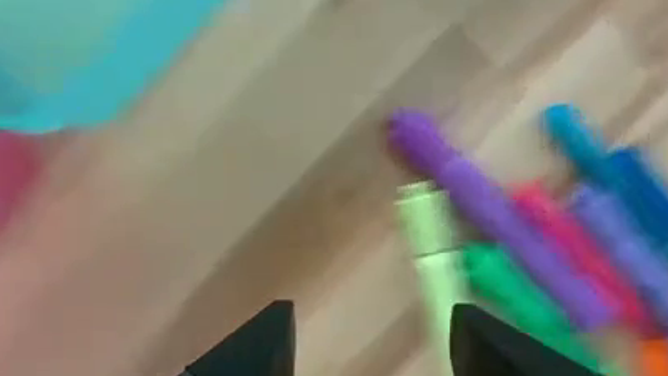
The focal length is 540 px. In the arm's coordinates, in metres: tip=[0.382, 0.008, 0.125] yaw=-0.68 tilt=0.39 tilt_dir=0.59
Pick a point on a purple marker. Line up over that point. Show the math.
Purple marker: at (480, 207)
Spot straight below the gripper: (326, 290)
Offset right in the image ≈ 0.061 m
Offset up in the image ≈ 0.034 m
Image right, in the arm's axes = (cos(yaw), sin(yaw)) = (cos(-0.68), sin(-0.68)) = (0.778, -0.629)
Image up, in the arm's axes = (-sin(yaw), cos(yaw)) = (0.629, 0.778)
Move = offset right * image right + offset up * image up = 0.061 * (0.778, -0.629) + 0.034 * (0.629, 0.778) = (0.069, -0.012) m
Goal = tip + move = (0.382, 0.008) + (0.069, -0.012) = (0.451, -0.004) m
Distance to move = sqrt(0.069^2 + (-0.012)^2) = 0.070 m
Lined up to begin with (within 0.02 m)? 0.070 >= 0.02, so no
